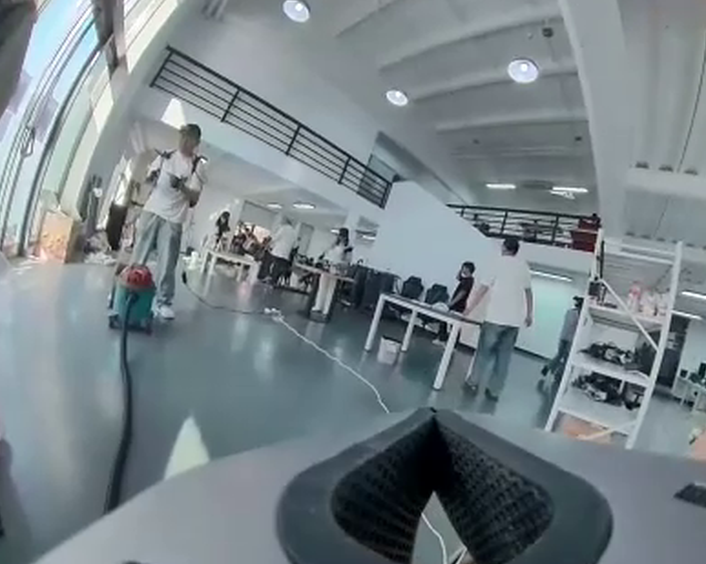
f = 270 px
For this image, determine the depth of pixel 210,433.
1.26 m

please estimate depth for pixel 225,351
2.30 m

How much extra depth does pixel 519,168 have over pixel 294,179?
1.62 m

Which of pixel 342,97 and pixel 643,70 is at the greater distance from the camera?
pixel 342,97

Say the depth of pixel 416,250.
6.54 m

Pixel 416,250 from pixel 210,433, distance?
5.93 m

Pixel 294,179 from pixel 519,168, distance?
7.35 m

